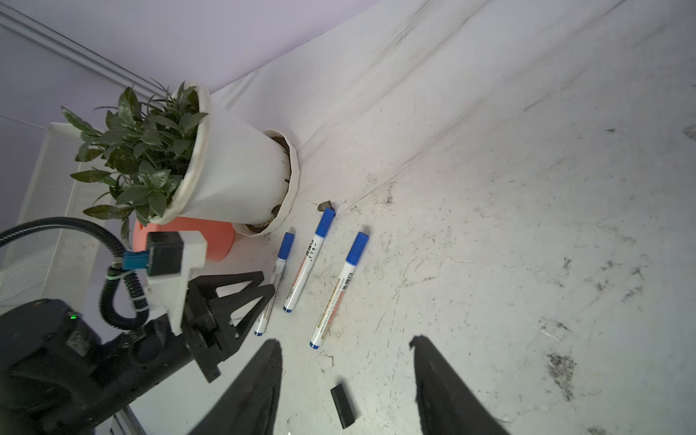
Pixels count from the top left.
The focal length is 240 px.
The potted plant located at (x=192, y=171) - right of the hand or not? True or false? false
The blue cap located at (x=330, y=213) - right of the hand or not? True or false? false
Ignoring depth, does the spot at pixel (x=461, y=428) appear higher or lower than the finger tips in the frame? In the frame, the spot at pixel (x=461, y=428) appears lower than the finger tips.
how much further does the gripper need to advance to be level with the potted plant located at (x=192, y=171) Approx. 17.3 centimetres.
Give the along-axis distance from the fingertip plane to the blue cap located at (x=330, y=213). It's 20.9 centimetres.
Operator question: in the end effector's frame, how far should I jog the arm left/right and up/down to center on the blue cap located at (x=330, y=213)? Move the gripper 1.9 centimetres to the left and 4.9 centimetres down.
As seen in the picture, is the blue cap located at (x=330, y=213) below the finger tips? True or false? False.
